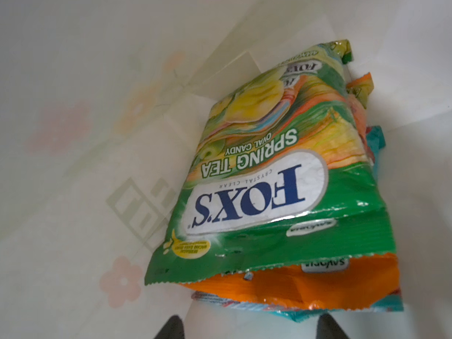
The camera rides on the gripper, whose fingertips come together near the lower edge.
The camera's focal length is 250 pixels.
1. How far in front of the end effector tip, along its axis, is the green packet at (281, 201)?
That'd be 5.1 centimetres.
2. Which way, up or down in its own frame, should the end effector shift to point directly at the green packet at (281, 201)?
In the gripper frame, pointing straight at the green packet at (281, 201) requires the gripper to move up.
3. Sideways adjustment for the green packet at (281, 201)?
1.5 centimetres right to line up with the green packet at (281, 201).
